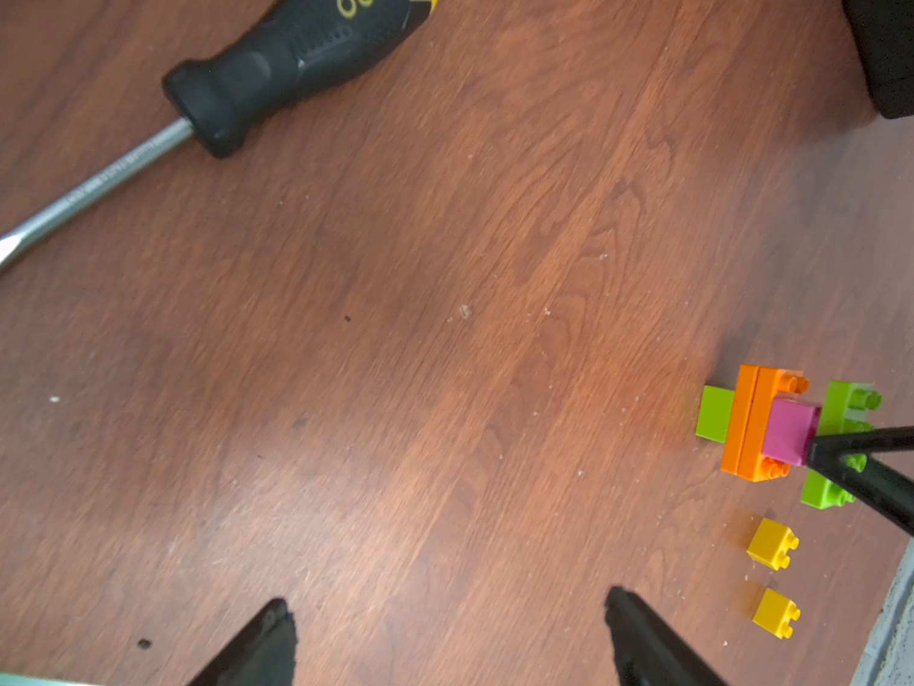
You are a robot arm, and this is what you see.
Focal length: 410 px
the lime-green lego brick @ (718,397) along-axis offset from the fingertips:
16.7 cm
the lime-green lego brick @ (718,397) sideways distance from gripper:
Right by 16.8 cm
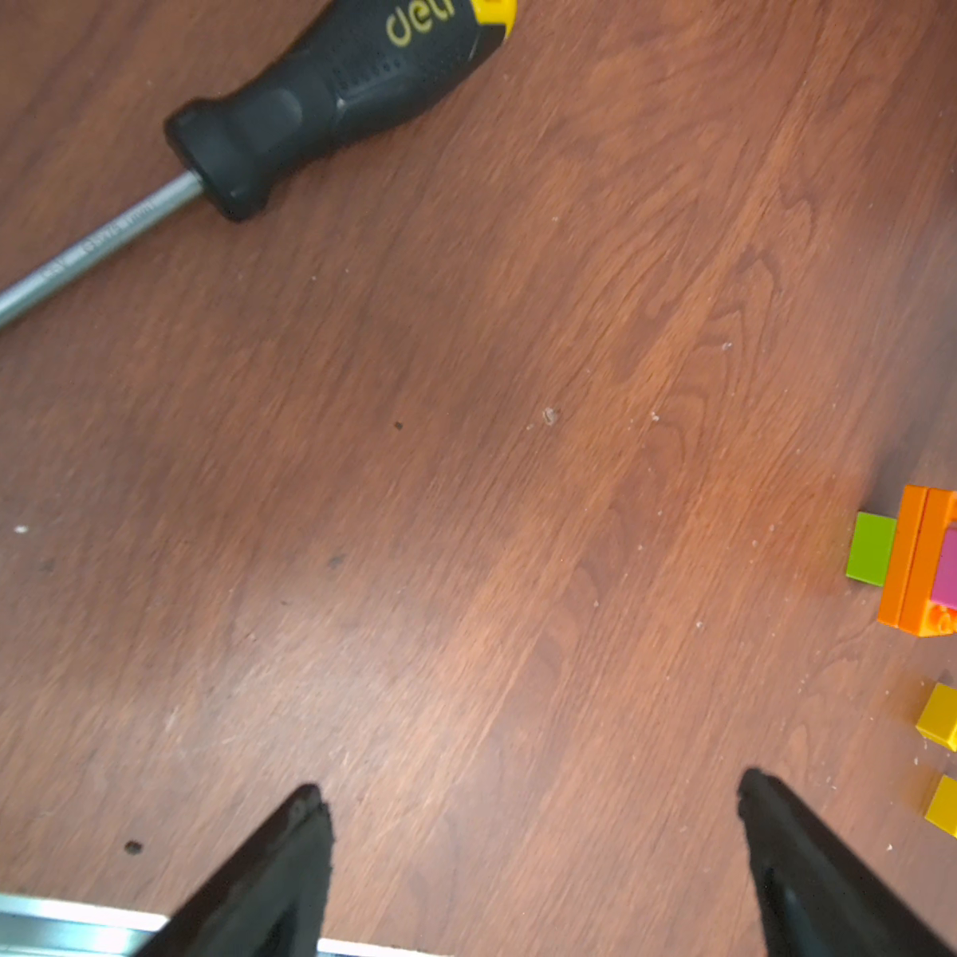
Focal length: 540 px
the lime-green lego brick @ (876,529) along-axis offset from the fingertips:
16.9 cm
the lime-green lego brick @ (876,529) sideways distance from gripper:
Right by 16.6 cm
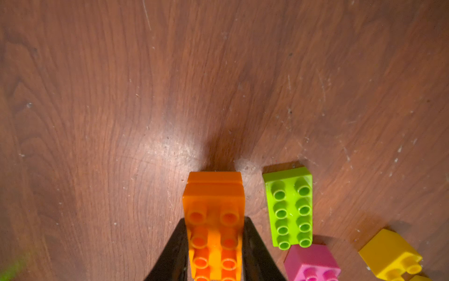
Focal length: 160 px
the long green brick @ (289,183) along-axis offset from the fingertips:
2.2 cm
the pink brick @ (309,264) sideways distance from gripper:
Right by 7.3 cm
